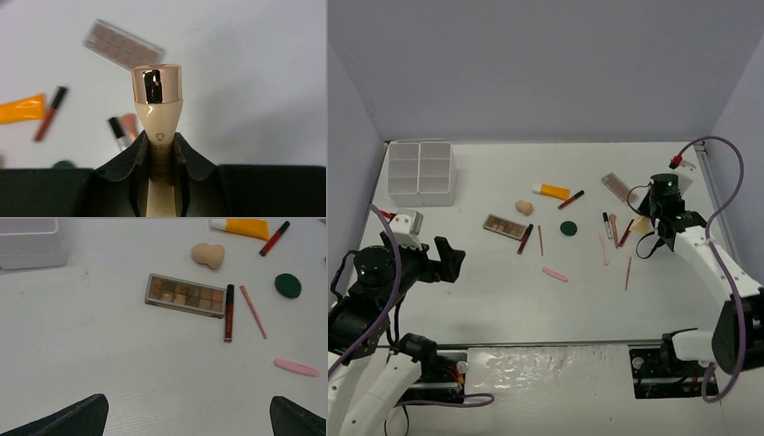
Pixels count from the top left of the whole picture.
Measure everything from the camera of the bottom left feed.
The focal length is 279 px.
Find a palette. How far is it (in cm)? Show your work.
Position in the image: (185, 295)
Edges: (146, 288), (224, 304)
Apparent size = sqrt((224 - 146)^2 + (304 - 288)^2) = 80 px
Real size ≈ 12.7 cm
Depth = focal length * real size / apparent size = 279 * 12.7 / 80 = 44.3 cm
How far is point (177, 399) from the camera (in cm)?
39.8
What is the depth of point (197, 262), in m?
0.48
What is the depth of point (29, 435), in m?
0.09
